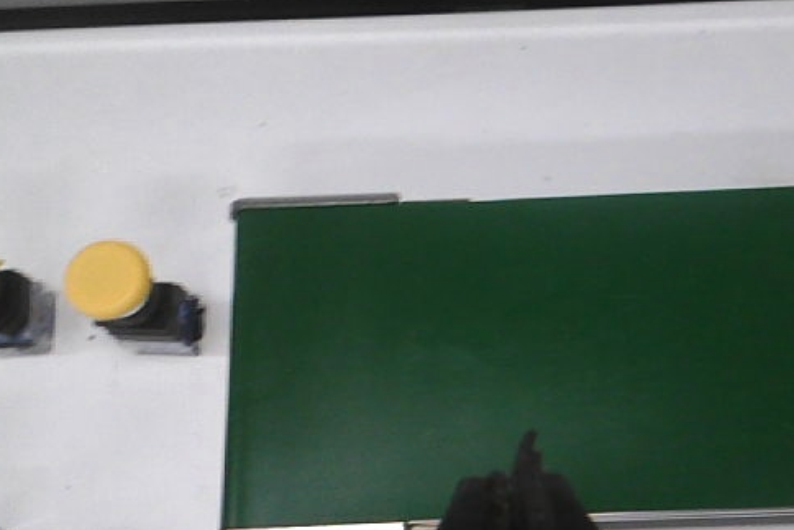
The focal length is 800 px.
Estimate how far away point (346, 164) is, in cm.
45.9
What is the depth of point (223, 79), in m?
0.477
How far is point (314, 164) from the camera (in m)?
0.459
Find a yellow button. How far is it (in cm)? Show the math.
Pixel: (109, 274)
Opposite edges: (64, 280), (151, 280)
Apparent size = 151 - 64 = 87 px
Physical size ≈ 3.7 cm
Distance = focal length × physical size / apparent size = 800 × 3.7 / 87 = 34.0 cm
